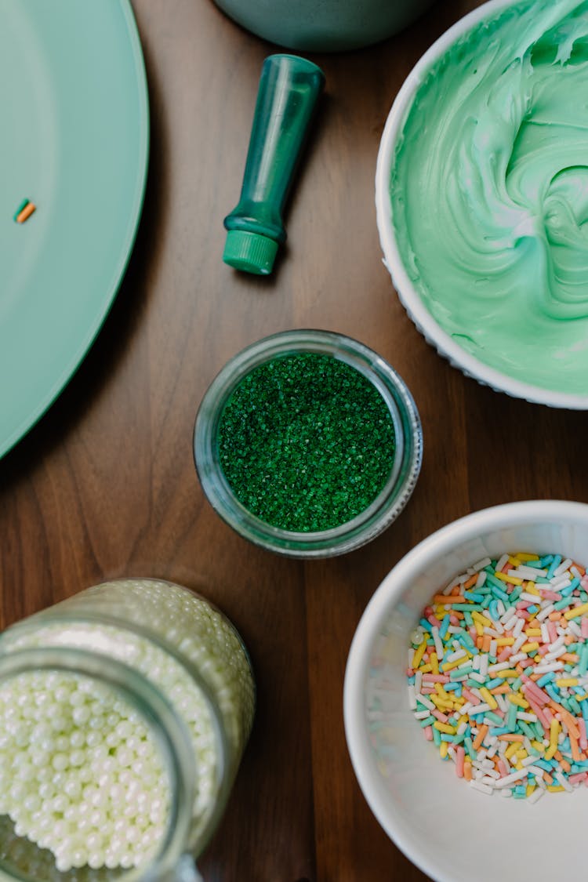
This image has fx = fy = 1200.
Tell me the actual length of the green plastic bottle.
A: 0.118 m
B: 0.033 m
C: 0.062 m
C
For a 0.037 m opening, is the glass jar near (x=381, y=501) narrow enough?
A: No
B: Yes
A
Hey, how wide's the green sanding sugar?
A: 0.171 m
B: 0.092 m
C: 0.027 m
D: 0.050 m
D
